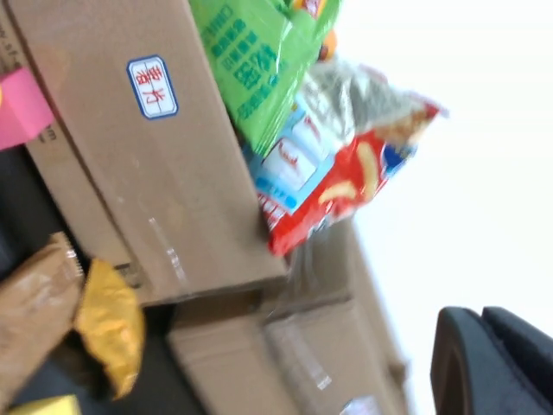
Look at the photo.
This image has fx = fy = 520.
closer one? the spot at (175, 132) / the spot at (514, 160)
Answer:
spot at (175, 132)
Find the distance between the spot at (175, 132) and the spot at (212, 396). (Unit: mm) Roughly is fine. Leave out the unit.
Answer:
285
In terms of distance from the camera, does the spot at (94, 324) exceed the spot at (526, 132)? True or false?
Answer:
false
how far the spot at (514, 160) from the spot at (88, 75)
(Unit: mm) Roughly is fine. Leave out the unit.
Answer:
452
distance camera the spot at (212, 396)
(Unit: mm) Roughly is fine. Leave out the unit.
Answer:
511
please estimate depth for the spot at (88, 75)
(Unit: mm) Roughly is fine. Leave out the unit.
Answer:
334
